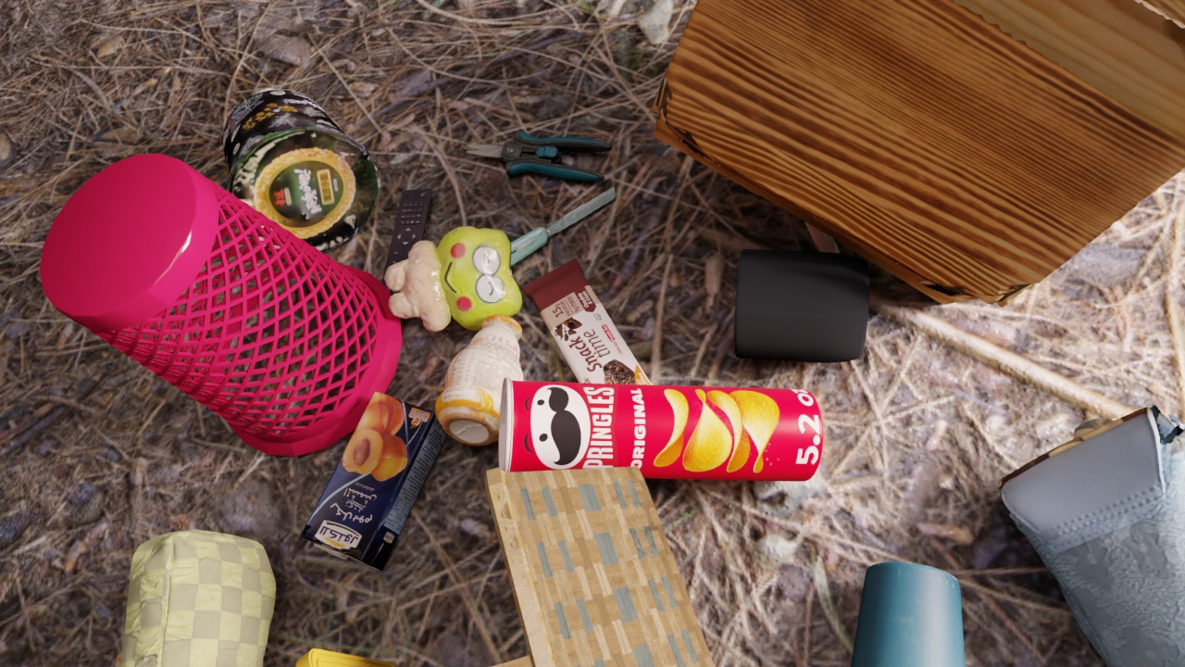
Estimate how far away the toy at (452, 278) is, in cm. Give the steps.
Edges: (385, 285), (518, 285)
Actual span ≈ 11.5 cm
Span in the image = 518 - 385 = 133 px
Focal length ≈ 850 px
Distance from the camera = focal length × actual span / span in the image = 850 × 11.5 / 133 = 73.5 cm
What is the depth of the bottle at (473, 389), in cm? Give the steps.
Edges: (510, 317), (456, 440)
Actual span ≈ 11.0 cm
Span in the image = √((510 - 456)² + (440 - 317)²) = 134 px
Distance from the camera = focal length × actual span / span in the image = 850 × 11.0 / 134 = 69.8 cm
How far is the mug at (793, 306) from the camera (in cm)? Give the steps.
Edges: (734, 306), (869, 306)
Actual span ≈ 10.5 cm
Span in the image = 869 - 734 = 135 px
Distance from the camera = focal length × actual span / span in the image = 850 × 10.5 / 135 = 66.1 cm
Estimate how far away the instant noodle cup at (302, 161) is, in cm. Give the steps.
Edges: (228, 117), (371, 213)
Actual span ≈ 16.3 cm
Span in the image = √((371 - 228)² + (213 - 117)²) = 172 px
Distance from the camera = focal length × actual span / span in the image = 850 × 16.3 / 172 = 80.6 cm
